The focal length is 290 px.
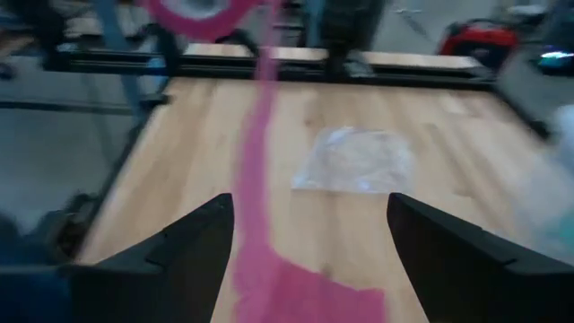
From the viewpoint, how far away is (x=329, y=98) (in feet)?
1.987

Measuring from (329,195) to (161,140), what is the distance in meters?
0.287

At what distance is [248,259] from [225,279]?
34 mm

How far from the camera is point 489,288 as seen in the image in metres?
0.062

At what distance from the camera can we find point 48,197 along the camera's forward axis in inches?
51.43

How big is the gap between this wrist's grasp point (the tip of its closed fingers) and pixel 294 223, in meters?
0.276

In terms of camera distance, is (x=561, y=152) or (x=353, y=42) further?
(x=353, y=42)

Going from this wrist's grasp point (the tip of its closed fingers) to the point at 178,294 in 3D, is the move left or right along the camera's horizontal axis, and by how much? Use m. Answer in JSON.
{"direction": "left", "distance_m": 0.034}

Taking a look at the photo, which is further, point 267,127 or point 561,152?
point 267,127

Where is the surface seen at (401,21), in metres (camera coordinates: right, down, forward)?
(1.302, -1.573, 3.263)

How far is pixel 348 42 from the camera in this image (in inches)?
23.36

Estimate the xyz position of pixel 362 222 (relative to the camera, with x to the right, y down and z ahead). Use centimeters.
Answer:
(10.2, 8.2, 38.6)

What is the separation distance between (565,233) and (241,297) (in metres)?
0.377

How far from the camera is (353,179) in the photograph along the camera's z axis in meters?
0.442

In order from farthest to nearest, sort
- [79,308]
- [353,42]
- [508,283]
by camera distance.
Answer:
[353,42] → [508,283] → [79,308]

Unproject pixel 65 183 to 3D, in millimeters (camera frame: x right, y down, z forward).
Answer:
(-1054, 111, 1370)

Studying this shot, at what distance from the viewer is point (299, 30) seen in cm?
293.4

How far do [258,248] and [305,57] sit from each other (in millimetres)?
540

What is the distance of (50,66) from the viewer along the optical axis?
0.616 metres

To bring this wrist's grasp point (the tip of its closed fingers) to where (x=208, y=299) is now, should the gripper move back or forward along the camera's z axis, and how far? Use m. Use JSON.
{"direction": "back", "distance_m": 0.029}

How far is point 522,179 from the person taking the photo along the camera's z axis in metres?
0.463

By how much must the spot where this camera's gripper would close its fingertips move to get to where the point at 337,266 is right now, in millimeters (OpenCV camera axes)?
(49, 106, 228)

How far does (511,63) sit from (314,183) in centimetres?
320.9

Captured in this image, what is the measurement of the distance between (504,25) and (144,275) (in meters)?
3.009

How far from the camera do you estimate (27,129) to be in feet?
5.336

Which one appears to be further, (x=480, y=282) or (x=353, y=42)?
(x=353, y=42)

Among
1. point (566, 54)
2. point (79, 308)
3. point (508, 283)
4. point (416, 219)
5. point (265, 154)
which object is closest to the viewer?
point (79, 308)
